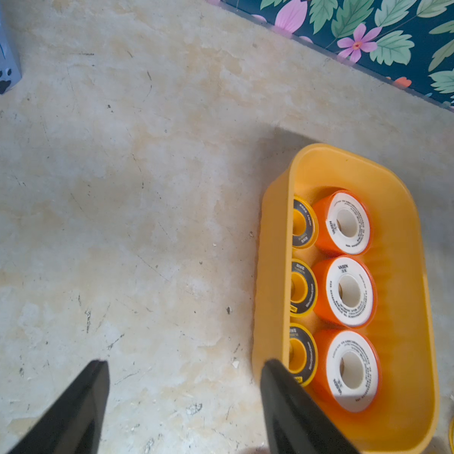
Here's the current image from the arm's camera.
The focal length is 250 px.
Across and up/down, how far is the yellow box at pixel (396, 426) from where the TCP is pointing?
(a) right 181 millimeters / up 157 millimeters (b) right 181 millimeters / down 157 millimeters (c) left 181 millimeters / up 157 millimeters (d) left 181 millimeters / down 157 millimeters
b
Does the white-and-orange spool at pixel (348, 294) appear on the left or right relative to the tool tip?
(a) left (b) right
b
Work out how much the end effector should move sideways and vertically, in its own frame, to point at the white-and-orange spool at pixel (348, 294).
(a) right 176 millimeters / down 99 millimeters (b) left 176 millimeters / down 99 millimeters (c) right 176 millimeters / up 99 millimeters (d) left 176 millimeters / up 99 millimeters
a
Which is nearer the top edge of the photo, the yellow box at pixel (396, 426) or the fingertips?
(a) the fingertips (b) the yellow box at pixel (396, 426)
a
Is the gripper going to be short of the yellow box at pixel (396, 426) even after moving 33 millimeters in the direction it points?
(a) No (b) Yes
b
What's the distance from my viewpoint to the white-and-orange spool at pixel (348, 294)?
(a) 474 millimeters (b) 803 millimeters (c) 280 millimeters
c
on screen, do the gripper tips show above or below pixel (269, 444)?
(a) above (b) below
a
